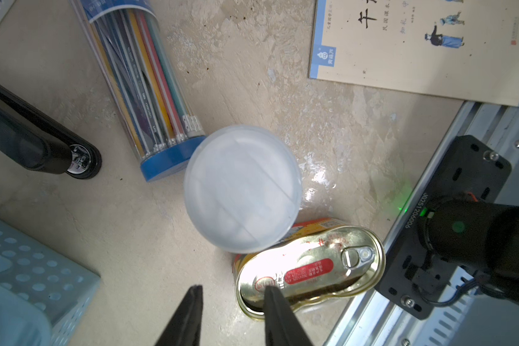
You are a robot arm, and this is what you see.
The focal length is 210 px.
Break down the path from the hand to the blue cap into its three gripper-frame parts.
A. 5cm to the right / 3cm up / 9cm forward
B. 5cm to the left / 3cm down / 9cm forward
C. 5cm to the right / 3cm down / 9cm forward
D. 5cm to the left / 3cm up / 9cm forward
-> D
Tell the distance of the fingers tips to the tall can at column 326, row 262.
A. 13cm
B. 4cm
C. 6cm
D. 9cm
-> A
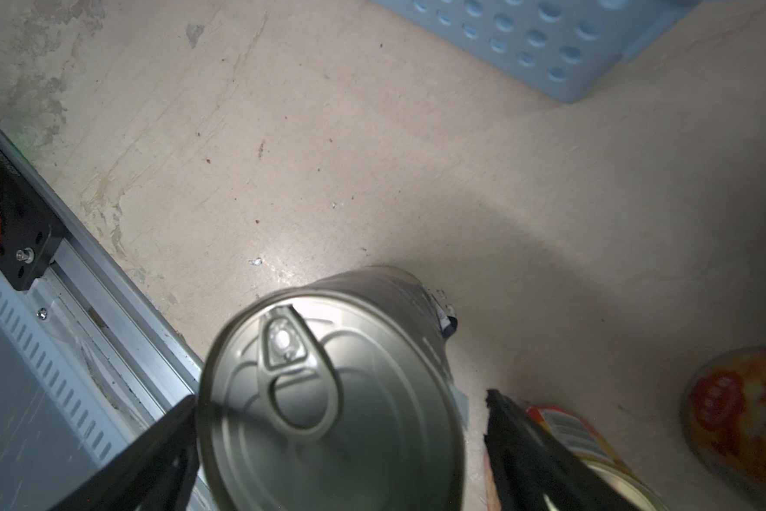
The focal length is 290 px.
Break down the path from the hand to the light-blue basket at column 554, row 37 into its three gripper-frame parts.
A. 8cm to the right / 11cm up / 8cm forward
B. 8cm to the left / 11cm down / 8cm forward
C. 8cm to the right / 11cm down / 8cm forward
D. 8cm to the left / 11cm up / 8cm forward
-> A
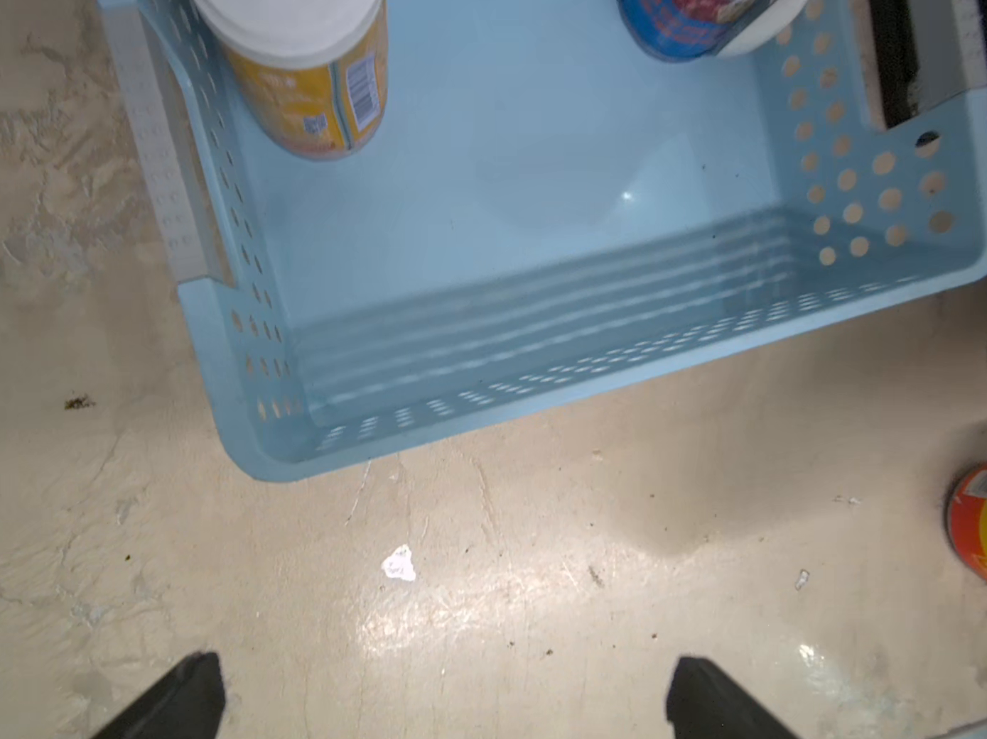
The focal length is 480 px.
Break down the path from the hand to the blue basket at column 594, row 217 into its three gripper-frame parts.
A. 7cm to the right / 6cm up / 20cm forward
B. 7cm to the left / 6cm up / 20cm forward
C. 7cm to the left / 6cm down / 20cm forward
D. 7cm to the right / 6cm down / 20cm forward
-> A
